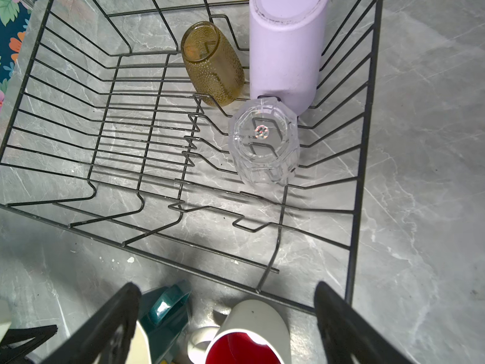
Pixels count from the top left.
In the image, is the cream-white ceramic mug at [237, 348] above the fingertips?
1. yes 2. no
2

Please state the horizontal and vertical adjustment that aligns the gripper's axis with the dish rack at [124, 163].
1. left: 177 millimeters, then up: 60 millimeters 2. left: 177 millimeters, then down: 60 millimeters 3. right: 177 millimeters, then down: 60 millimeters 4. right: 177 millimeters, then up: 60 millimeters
2

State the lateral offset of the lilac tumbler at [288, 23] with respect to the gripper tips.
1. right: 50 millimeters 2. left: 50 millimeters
1

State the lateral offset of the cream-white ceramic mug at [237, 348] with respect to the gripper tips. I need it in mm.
Right: 18 millimeters

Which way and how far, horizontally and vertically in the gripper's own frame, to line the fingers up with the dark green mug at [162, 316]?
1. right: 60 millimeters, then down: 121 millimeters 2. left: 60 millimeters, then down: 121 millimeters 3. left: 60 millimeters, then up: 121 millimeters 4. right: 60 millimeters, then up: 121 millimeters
2

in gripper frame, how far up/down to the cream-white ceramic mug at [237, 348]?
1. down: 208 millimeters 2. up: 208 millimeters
1

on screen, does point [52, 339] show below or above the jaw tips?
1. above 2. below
2

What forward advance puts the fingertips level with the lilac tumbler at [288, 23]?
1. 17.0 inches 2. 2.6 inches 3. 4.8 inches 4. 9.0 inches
3

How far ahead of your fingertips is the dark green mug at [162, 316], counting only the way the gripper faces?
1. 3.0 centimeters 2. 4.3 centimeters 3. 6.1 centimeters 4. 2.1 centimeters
3

